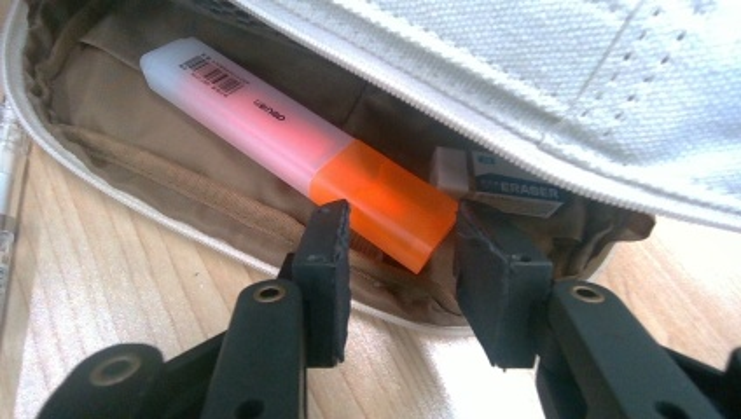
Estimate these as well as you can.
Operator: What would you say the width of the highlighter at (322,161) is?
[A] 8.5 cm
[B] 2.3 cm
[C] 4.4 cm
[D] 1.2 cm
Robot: B
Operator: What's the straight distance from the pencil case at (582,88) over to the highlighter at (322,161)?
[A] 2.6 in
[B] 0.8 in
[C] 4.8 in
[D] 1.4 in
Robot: A
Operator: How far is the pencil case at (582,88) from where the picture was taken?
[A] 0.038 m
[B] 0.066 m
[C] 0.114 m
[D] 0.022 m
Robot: B
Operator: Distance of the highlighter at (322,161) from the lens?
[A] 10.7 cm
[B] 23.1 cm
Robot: A
